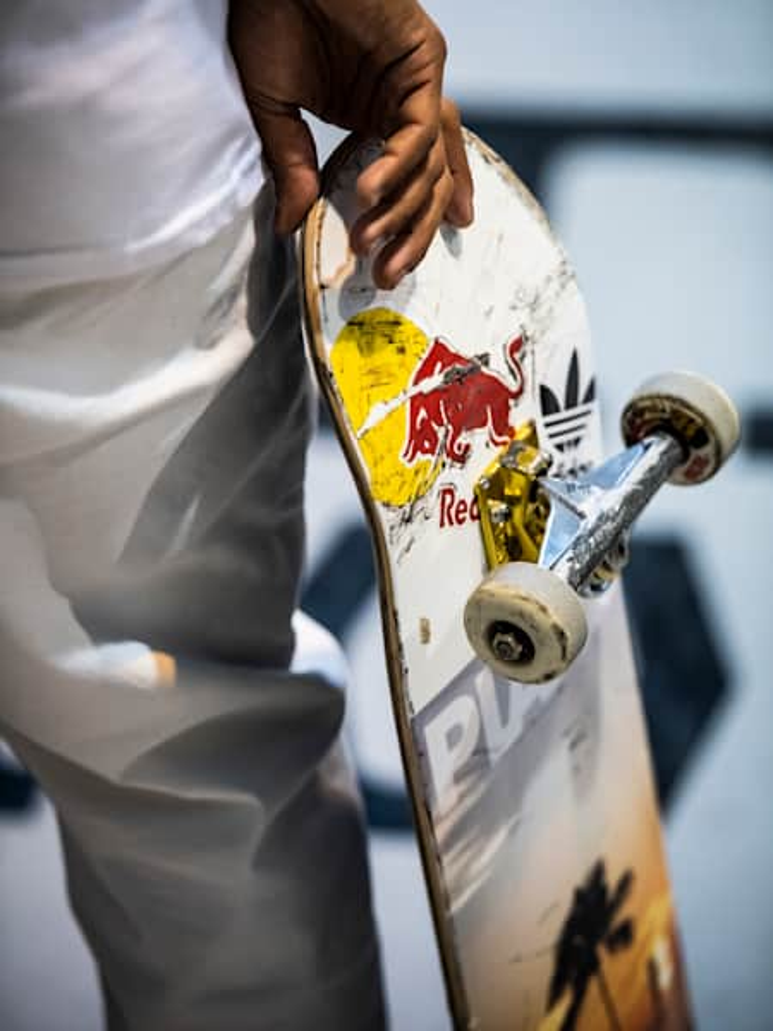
point column 7, row 880/point column 227, row 162 closer to camera: point column 227, row 162
camera range to the skateboard truck at column 581, row 521 (mm): 1011
depth of point column 301, row 160 (mm): 966
dist the skateboard truck at column 581, row 521 to point column 248, row 258 (mm): 199
point column 248, row 258 range from camera (mm): 968
Distance (point column 301, row 160, point column 7, row 880) (mm): 629
